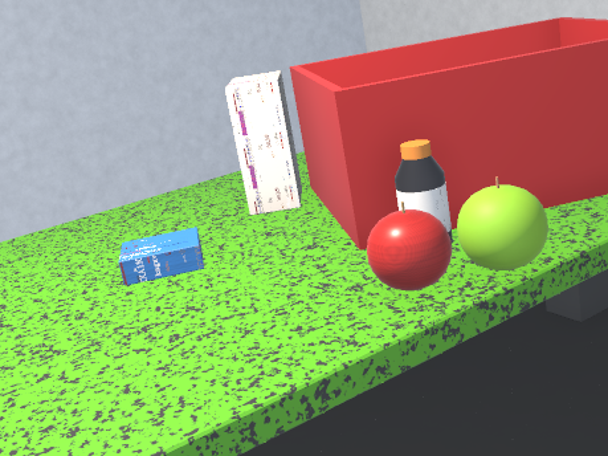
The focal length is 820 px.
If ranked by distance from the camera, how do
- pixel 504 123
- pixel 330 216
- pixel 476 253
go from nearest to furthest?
1. pixel 476 253
2. pixel 504 123
3. pixel 330 216

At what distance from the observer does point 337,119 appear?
0.838 m

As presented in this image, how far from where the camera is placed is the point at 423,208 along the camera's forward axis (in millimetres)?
813

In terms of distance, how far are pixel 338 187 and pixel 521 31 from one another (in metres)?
0.411

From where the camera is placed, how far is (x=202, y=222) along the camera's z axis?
1.082 meters

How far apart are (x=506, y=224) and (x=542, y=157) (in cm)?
20.4

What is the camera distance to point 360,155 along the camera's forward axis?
2.763ft

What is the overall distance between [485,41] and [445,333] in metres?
0.583

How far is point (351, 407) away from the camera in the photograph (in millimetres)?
2185

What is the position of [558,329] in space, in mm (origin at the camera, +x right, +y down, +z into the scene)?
(748, 299, 2386)

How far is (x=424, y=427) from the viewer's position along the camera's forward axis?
202.9 cm

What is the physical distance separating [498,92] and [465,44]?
299 millimetres

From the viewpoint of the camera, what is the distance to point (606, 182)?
35.33 inches

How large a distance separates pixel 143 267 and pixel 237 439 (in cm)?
34.4

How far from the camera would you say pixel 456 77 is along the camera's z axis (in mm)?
837

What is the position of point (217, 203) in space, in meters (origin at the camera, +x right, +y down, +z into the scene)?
(-0.120, -0.034, 1.158)

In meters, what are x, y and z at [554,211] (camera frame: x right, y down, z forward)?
(0.272, -0.018, 0.879)

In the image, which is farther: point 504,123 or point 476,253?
point 504,123

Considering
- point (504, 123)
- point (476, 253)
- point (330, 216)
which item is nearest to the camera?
point (476, 253)

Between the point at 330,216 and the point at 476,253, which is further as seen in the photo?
the point at 330,216

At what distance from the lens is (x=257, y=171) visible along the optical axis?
3.455 feet

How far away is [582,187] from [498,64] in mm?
173
